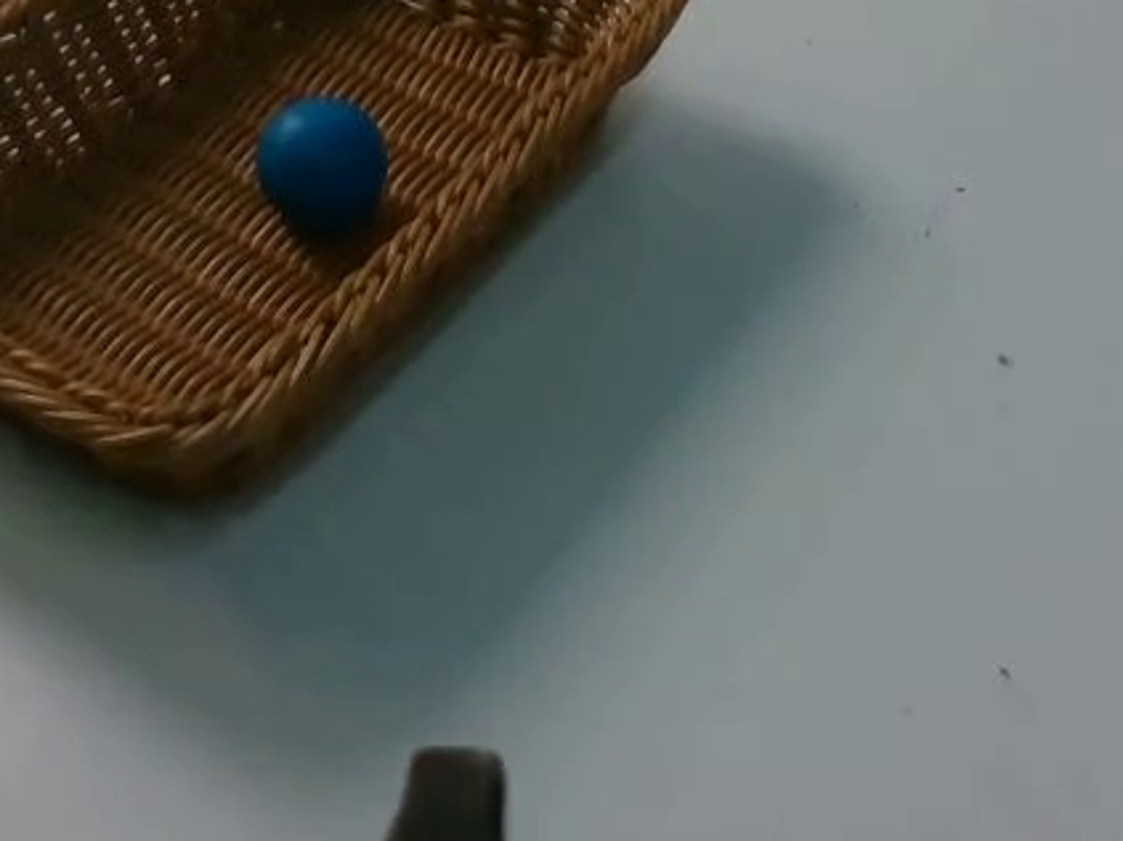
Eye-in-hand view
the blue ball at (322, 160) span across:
4.2cm
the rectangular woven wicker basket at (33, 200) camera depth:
57.1cm
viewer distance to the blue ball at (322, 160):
52.8cm
